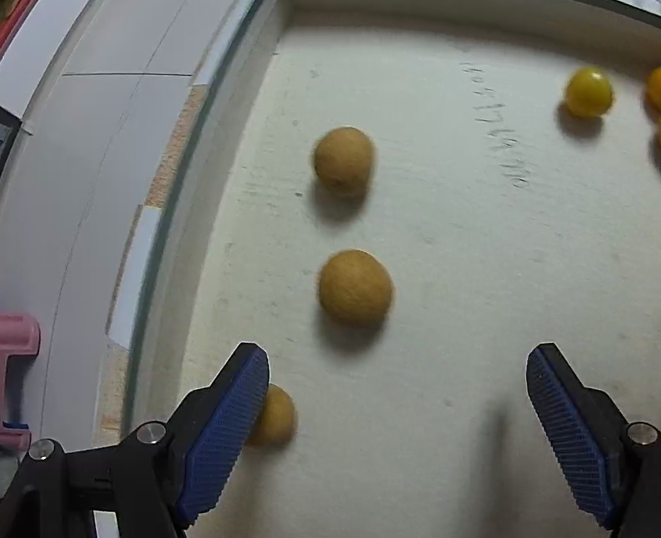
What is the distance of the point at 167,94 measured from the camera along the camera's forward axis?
36.09 inches

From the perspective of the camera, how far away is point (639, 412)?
0.402ft

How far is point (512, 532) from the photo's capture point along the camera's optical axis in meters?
0.13

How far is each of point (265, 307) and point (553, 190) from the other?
4.80 inches

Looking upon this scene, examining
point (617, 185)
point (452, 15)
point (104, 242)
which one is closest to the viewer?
point (617, 185)

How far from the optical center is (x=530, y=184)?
0.14m

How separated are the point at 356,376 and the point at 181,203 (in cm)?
9.0

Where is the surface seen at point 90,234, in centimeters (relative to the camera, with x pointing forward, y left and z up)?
(89.5, 58.9, 7.0)

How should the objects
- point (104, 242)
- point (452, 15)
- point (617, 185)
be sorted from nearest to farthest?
point (617, 185) → point (452, 15) → point (104, 242)

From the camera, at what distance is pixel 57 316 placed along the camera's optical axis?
88.5 cm

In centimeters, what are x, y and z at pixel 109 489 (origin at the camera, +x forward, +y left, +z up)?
(6.5, 4.5, -4.3)

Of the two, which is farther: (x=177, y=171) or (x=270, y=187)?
(x=270, y=187)

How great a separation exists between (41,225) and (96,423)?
3.450 feet

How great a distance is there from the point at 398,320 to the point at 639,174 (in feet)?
0.39

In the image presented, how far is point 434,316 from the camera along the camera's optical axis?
14.6cm

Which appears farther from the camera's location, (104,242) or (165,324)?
(104,242)

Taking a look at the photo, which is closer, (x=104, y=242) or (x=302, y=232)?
(x=302, y=232)

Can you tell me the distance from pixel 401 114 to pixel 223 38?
112 millimetres

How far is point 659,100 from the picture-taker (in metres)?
0.13

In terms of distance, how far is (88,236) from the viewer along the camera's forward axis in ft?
2.94

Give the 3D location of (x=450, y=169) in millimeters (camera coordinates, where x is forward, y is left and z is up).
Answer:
(153, -46, 38)

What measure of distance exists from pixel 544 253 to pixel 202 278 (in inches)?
5.39

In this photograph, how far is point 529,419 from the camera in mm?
132
